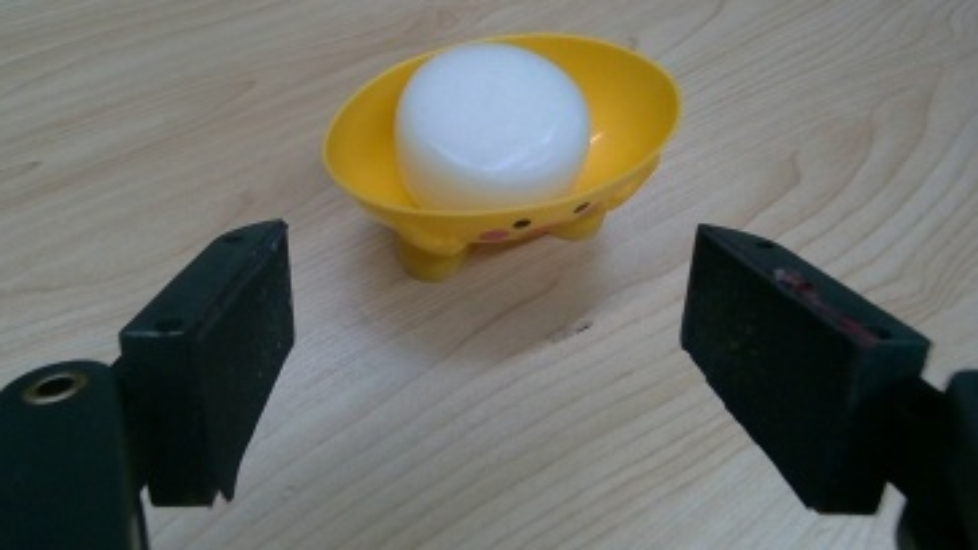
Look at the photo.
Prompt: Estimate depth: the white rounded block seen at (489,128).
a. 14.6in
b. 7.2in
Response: b.

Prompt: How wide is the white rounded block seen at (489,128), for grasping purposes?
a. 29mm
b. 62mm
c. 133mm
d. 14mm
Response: b.

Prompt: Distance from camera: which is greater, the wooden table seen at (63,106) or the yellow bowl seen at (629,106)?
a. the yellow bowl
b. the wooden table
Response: b.

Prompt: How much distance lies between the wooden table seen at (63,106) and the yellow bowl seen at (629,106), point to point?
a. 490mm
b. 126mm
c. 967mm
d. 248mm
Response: d.

